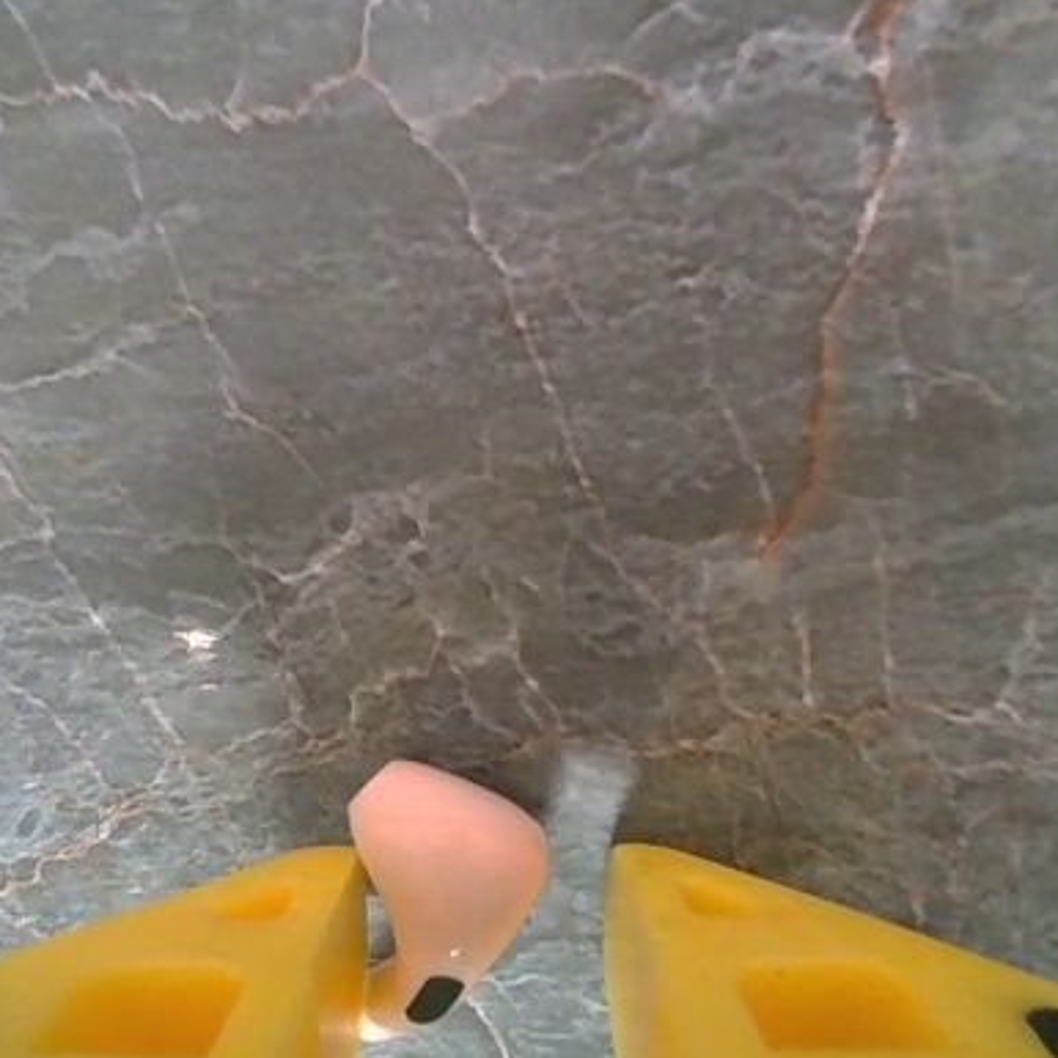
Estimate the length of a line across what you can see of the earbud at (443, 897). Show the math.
Physical span: about 1.3 cm
Edge pixels: (382, 901), (539, 891)
Apparent span = sqrt((539 - 382)^2 + (901 - 891)^2) = 157 px
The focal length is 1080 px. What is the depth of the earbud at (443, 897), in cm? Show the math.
Distance from the camera = focal length * physical span / apparent span = 1080 * 1.3 / 157 = 8.9 cm
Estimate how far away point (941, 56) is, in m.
0.063
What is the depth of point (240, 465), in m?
0.084
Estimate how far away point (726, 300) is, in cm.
7.1
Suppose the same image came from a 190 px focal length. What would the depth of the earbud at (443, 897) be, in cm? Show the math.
Distance from the camera = focal length * physical span / apparent span = 190 * 1.3 / 157 = 1.6 cm
